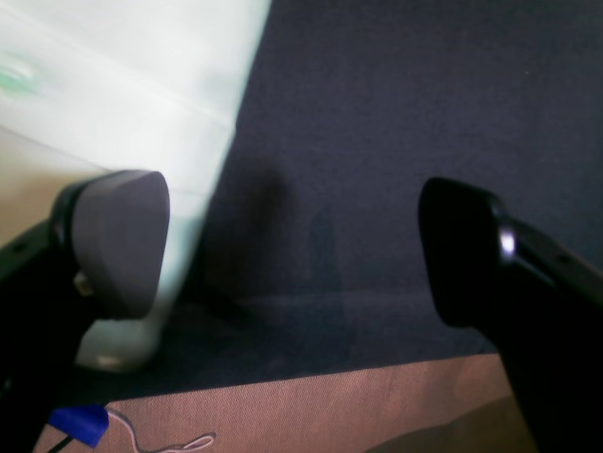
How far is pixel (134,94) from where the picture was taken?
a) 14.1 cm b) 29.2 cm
a
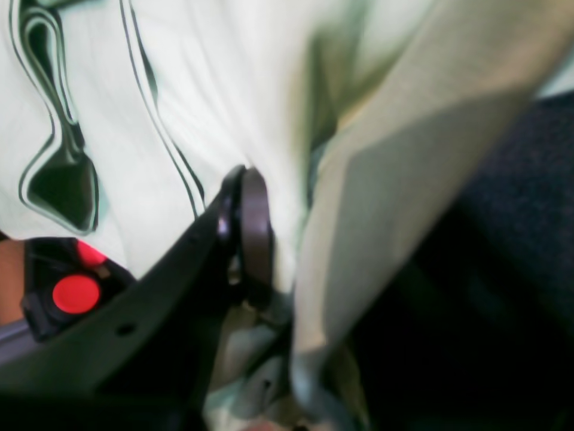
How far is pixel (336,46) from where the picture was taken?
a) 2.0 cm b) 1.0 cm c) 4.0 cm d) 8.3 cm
d
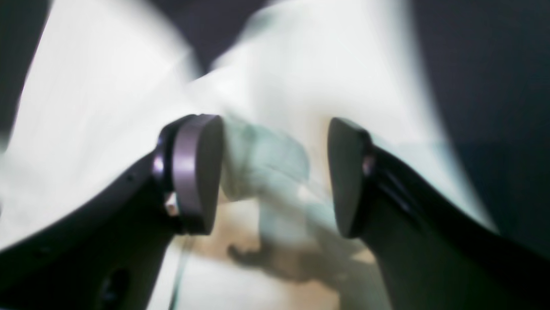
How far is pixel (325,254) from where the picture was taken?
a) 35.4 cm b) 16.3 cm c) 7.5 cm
b
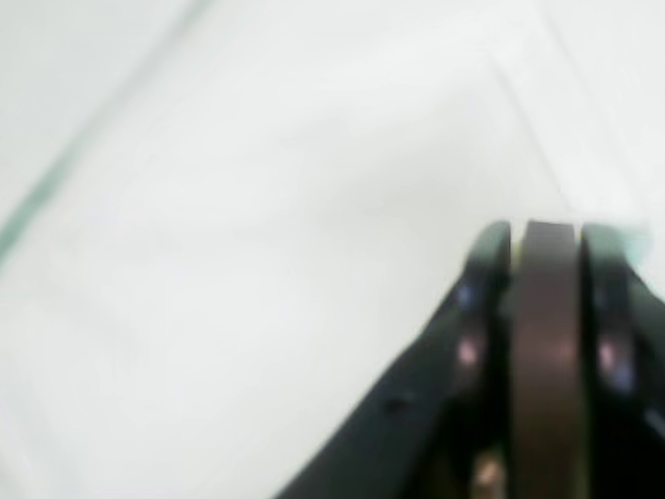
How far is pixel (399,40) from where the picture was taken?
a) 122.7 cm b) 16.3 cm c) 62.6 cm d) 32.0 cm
b
